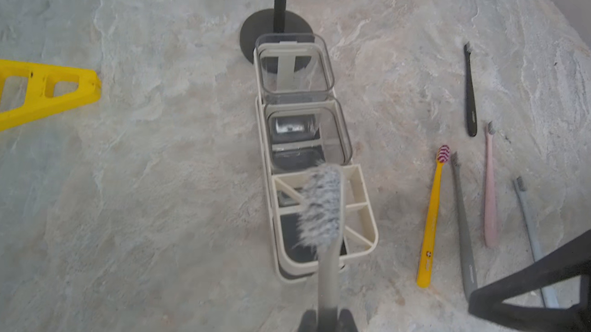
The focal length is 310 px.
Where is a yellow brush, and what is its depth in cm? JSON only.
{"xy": [426, 262], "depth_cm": 34.6}
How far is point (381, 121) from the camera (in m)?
0.429
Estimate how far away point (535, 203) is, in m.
0.415
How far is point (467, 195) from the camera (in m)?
0.403
